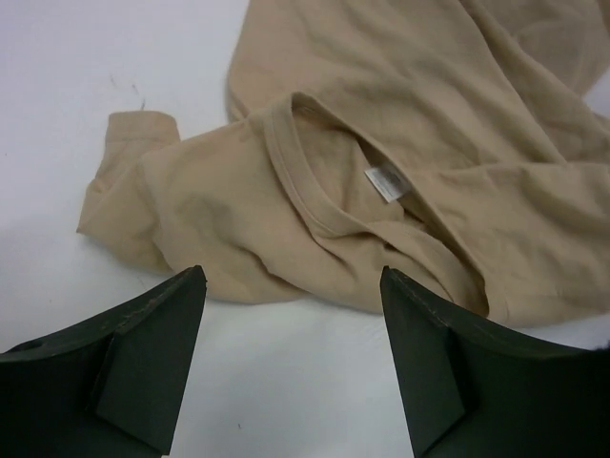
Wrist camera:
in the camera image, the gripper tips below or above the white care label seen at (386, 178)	below
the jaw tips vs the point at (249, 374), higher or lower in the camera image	higher
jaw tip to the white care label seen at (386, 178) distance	17.3 centimetres
